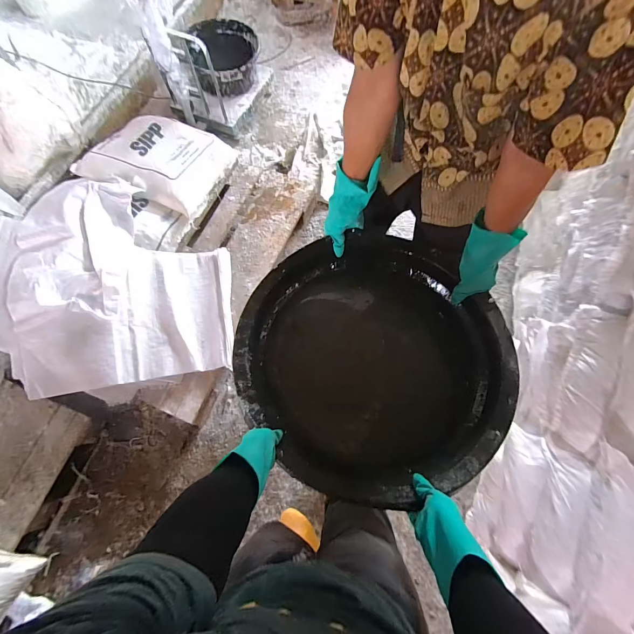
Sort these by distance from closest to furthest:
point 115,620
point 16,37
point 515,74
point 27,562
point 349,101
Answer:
point 115,620, point 515,74, point 349,101, point 27,562, point 16,37

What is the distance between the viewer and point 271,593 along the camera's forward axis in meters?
0.349

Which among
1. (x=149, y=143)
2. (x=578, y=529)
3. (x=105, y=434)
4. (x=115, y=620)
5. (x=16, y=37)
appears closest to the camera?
(x=115, y=620)

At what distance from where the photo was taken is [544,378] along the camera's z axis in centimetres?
107.2

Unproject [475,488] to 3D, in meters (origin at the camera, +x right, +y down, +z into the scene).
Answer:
(0.593, 0.644, 1.227)

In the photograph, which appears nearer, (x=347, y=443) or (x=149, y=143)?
(x=347, y=443)

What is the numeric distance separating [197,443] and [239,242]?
2.933ft

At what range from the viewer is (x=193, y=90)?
62.68 inches

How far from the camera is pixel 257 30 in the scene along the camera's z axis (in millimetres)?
2118

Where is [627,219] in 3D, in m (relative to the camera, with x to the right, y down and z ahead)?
(0.814, -0.256, 0.858)

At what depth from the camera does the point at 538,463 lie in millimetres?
965

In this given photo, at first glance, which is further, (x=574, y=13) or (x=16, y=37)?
(x=16, y=37)

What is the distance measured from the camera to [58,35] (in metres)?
1.808

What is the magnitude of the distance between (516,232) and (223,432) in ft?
4.160

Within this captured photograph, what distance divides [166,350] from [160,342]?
38 mm

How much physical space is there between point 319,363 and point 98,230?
3.527ft

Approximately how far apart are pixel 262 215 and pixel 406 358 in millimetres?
1003

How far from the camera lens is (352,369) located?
0.939 m

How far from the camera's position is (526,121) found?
0.497 meters

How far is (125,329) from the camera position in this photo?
4.118 feet

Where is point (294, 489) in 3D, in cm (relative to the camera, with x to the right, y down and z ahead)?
(-9.0, 69.6, 131.8)

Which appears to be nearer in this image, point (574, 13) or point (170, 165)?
point (574, 13)

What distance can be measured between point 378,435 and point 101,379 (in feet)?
3.348
